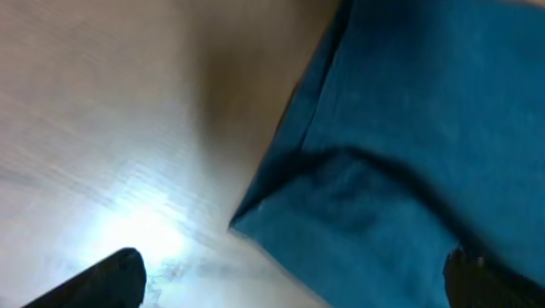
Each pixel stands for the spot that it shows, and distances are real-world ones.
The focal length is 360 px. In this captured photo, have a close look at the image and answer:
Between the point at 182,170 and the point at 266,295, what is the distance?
0.091 meters

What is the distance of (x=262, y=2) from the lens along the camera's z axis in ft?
0.652

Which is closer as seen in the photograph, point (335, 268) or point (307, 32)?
point (307, 32)

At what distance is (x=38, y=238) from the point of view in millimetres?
200

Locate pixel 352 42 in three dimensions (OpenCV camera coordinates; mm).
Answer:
(47, -66, 208)

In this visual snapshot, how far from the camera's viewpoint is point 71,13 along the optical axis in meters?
0.187

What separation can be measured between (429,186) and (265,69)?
12.8cm

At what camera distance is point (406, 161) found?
0.730ft

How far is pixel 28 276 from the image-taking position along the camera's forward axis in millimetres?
202

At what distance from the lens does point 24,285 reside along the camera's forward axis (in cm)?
20.3

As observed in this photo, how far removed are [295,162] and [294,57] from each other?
0.201 feet

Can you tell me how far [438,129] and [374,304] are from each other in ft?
0.395

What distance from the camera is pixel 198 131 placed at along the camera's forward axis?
0.668 ft

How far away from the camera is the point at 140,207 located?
0.674ft

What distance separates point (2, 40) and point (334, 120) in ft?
0.585

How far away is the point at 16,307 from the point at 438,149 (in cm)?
25.9

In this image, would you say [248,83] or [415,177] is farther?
[415,177]

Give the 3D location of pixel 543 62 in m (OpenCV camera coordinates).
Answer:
(0.183, -0.061, 0.227)

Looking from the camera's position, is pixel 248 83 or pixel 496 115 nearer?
pixel 248 83

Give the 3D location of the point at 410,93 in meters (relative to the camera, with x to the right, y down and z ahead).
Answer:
(0.086, -0.038, 0.217)

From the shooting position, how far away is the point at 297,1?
201mm
